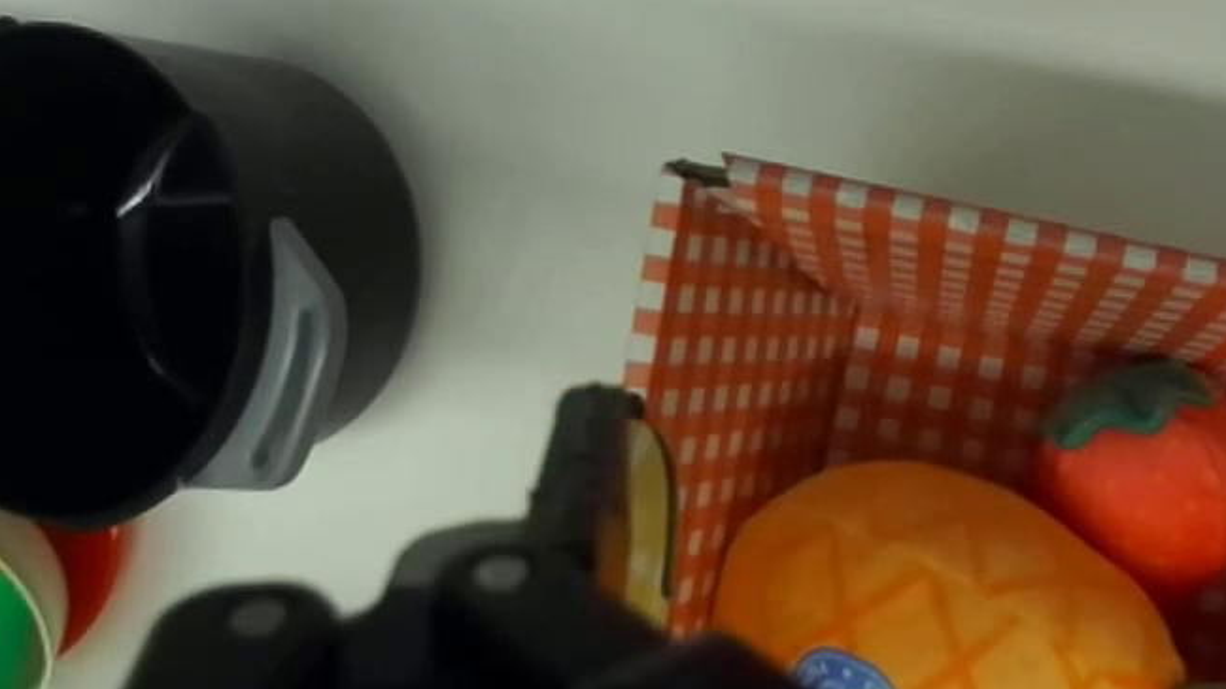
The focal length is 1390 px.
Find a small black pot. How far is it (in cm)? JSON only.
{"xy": [138, 302], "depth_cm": 39.3}
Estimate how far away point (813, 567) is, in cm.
29.1
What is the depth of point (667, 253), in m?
0.269
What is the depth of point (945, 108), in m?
0.354
